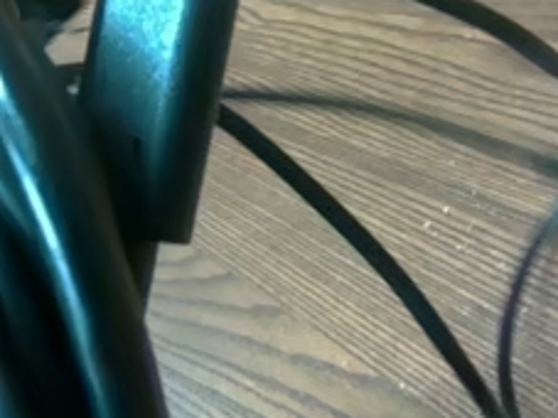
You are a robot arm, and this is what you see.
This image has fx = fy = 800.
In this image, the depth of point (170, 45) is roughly 8.9 cm.
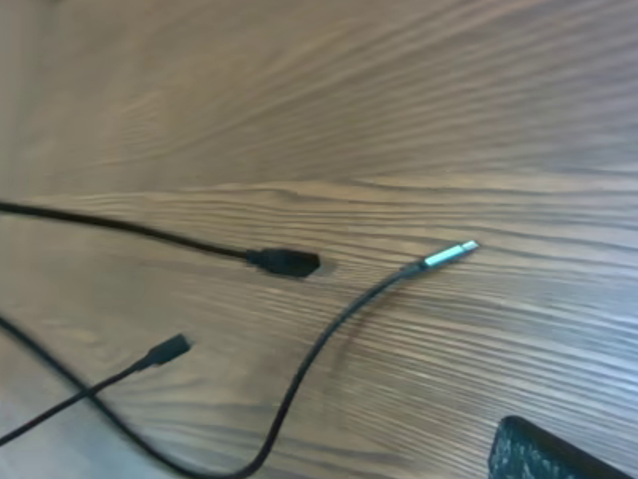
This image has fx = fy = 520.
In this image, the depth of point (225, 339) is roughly 40.5 cm.
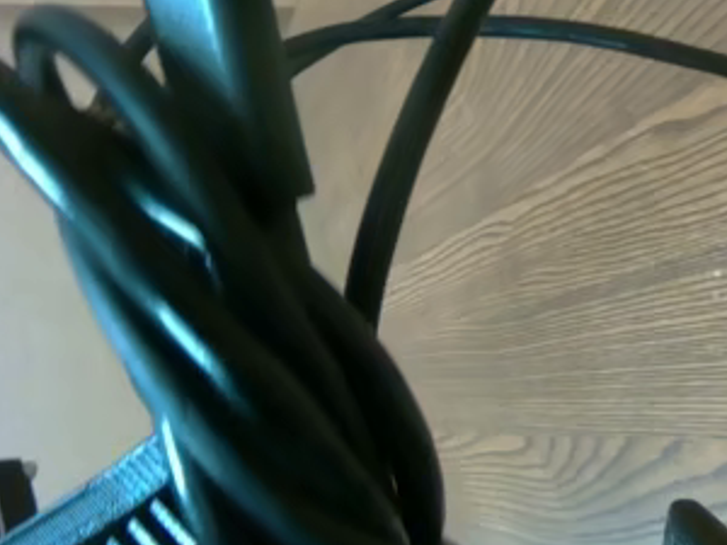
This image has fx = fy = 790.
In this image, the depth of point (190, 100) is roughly 8.8 cm.
